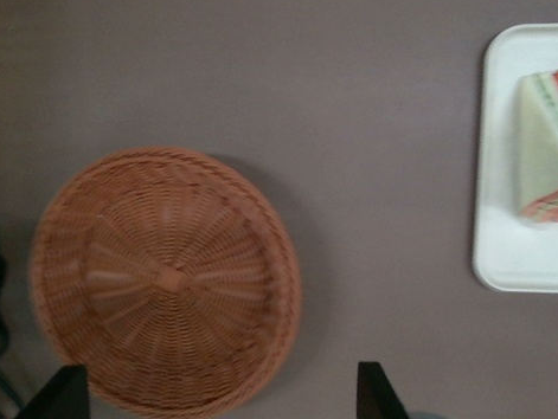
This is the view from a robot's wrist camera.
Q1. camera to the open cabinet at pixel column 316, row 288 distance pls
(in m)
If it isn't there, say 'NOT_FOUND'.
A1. NOT_FOUND

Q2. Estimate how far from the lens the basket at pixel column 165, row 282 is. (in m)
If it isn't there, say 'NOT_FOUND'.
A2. around 0.521 metres

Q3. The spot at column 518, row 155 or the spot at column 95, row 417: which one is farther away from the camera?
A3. the spot at column 95, row 417

